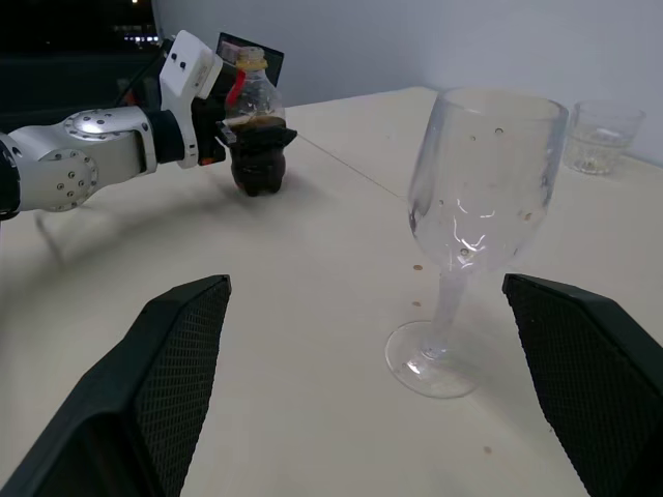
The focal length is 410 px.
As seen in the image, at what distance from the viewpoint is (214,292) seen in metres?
0.091

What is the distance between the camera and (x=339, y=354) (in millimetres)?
290

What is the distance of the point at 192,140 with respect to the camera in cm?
39.0

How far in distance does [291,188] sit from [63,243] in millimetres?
241

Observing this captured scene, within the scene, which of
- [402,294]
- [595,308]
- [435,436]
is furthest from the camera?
[402,294]

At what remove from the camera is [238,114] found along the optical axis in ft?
1.359

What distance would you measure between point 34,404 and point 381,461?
8.41 inches

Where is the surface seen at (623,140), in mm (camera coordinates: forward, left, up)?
(530, -390, 148)

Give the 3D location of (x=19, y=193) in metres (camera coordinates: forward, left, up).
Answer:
(0.302, 0.230, 0.045)

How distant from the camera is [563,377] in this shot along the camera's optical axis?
0.079 metres

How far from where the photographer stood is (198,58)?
358 mm

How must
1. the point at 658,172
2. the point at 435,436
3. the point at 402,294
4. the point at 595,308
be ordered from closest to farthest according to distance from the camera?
the point at 595,308
the point at 435,436
the point at 402,294
the point at 658,172

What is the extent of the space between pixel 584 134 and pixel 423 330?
1.382 ft

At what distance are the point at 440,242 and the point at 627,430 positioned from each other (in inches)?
5.60

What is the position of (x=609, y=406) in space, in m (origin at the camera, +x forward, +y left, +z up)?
(0.066, -0.046, -0.025)

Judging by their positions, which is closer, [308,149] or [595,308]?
[595,308]

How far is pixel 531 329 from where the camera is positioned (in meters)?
0.090

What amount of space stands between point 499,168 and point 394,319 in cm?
17.3

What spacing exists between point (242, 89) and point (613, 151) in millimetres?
481

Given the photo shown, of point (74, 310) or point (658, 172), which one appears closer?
point (74, 310)

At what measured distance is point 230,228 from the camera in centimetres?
41.3

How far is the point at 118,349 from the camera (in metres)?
0.065
